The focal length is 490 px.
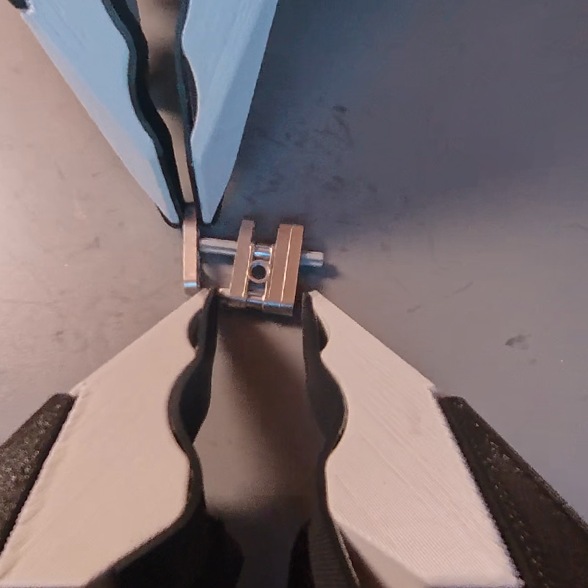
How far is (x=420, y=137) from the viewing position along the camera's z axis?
7.17 inches

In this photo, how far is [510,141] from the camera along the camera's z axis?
183mm

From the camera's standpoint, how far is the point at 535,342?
15.7cm

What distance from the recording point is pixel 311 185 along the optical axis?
0.173 m

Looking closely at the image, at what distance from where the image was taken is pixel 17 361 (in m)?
0.145

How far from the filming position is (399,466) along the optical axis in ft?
0.259

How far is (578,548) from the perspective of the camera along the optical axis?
6.7cm
